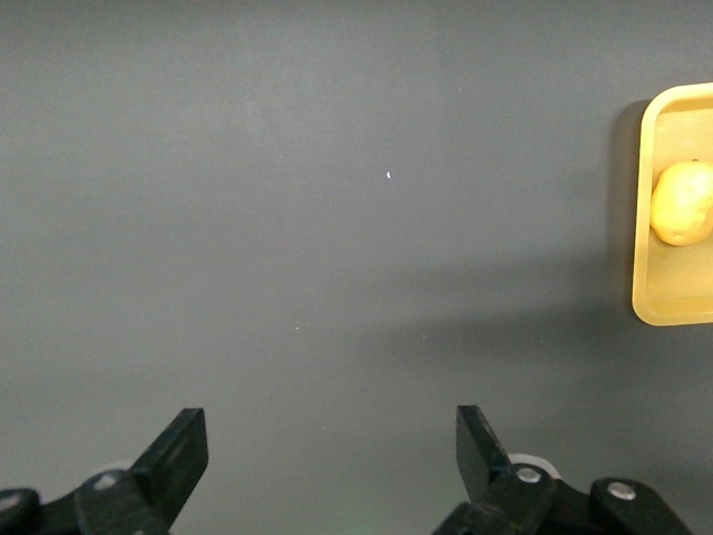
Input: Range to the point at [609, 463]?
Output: ~56.6 centimeters
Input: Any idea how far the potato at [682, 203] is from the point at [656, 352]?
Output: ~19.3 centimeters
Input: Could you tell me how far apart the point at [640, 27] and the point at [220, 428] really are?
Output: ~68.4 centimeters
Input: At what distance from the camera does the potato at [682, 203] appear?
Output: ~44.9 centimeters
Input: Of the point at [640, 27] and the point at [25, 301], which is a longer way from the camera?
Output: The point at [25, 301]
